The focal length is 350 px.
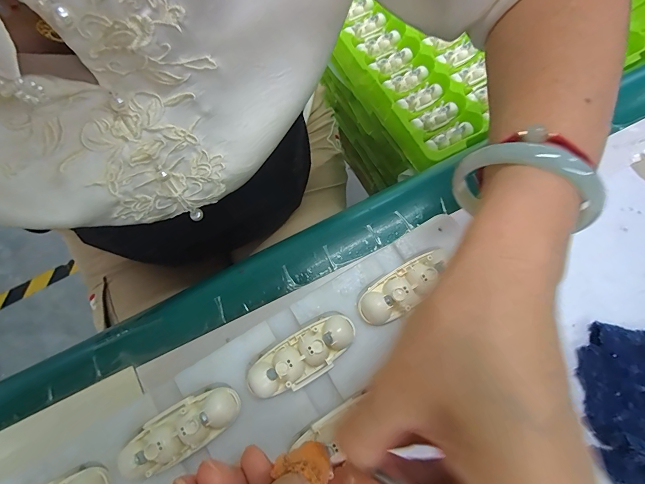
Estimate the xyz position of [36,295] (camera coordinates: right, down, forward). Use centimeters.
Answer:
(-86.0, 16.2, 105.4)

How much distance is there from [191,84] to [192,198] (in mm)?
77

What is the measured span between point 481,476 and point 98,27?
24.2 cm

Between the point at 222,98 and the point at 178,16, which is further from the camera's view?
the point at 222,98

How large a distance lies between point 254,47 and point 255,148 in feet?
0.209

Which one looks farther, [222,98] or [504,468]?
[222,98]

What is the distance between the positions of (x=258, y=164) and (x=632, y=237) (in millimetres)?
260

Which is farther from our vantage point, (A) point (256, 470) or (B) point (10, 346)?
(B) point (10, 346)

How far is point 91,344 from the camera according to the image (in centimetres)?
22.2

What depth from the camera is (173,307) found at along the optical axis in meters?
0.225

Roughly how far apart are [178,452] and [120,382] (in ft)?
0.198

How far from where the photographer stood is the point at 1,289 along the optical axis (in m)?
1.067

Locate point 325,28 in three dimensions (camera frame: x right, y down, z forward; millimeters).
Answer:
(2, -118, 194)

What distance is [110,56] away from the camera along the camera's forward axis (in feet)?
0.615

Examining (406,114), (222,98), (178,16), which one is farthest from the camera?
(406,114)

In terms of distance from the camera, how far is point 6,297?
1068 millimetres

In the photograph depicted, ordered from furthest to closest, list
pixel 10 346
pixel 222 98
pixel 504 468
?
pixel 10 346 > pixel 222 98 > pixel 504 468

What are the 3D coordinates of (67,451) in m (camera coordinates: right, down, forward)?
(-0.137, 0.113, 0.188)

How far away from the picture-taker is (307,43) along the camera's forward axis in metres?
0.204

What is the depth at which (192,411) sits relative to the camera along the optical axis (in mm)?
181

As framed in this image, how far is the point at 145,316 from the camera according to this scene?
0.226 m

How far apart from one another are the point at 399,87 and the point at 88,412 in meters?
0.418

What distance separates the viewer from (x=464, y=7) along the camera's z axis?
0.677 feet
